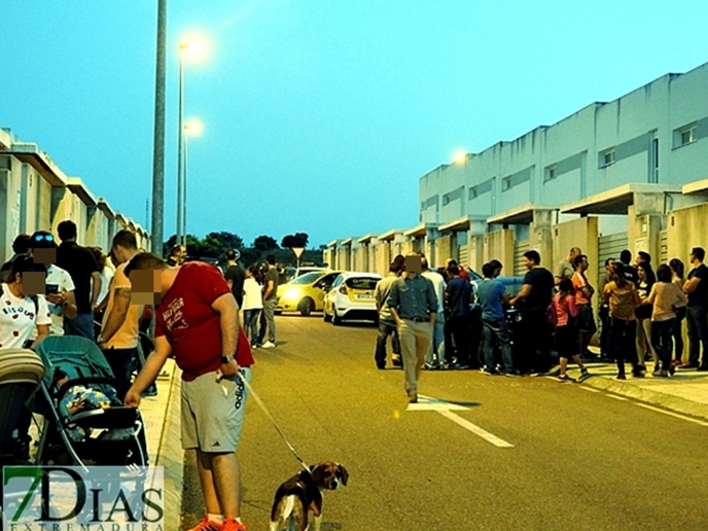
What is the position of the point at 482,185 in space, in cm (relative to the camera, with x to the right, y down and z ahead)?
(692, -431, 5477)

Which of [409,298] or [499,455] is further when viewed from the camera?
[409,298]

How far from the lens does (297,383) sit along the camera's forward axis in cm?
1557

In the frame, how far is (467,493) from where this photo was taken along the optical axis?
8.03 meters

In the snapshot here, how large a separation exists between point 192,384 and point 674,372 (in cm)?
1187

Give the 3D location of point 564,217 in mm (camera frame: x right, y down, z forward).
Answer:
(7986, -1816, 38467)

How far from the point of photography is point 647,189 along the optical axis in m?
20.2

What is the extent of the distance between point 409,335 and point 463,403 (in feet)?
3.84

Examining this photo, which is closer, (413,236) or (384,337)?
(384,337)

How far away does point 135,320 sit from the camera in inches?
381

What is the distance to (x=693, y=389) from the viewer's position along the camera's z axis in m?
14.5

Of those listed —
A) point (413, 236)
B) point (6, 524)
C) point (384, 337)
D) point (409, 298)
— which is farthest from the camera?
point (413, 236)

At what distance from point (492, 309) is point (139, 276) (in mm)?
11199

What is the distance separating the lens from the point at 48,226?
18521 mm

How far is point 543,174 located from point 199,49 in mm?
24595

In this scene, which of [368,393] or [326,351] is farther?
[326,351]

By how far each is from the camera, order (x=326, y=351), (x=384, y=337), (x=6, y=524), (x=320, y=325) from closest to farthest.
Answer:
(x=6, y=524) < (x=384, y=337) < (x=326, y=351) < (x=320, y=325)

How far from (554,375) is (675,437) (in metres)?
6.29

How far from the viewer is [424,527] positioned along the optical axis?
7.02 m

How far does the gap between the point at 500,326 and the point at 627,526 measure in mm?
9906

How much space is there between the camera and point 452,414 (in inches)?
486

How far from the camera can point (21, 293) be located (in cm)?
762

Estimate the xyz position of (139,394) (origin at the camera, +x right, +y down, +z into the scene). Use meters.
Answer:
(-1.36, 0.82, 6.45)
